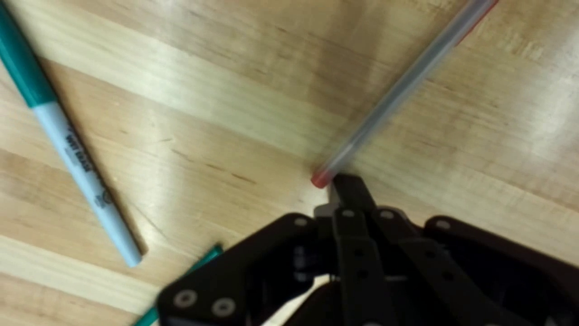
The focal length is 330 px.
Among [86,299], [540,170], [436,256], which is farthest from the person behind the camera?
[86,299]

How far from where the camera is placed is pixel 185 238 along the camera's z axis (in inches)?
7.22

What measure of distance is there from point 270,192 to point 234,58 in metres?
0.07

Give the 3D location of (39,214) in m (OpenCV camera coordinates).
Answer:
(-0.135, 0.027, 0.179)

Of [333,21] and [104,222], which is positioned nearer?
[333,21]

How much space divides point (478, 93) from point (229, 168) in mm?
122

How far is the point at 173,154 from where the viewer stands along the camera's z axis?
6.50 inches

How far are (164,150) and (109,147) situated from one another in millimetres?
28

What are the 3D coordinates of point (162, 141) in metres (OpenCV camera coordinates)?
(-0.063, -0.011, 0.163)

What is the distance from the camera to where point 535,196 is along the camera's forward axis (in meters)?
0.17

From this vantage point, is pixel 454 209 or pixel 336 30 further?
pixel 454 209

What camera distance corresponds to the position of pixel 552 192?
0.551 feet

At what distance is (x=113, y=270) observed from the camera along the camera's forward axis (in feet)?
0.63

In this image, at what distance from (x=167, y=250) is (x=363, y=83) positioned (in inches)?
5.43

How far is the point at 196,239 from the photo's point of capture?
18.3cm

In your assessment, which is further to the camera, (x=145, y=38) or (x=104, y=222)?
(x=104, y=222)

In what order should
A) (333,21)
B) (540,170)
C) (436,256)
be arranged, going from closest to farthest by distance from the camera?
(436,256) → (333,21) → (540,170)

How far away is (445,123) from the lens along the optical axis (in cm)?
15.6

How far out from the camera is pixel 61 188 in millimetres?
173

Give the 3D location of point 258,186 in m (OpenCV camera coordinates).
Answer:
(-0.017, 0.012, 0.171)

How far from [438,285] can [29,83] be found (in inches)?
6.87

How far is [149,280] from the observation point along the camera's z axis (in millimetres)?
195

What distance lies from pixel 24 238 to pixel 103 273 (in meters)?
0.05
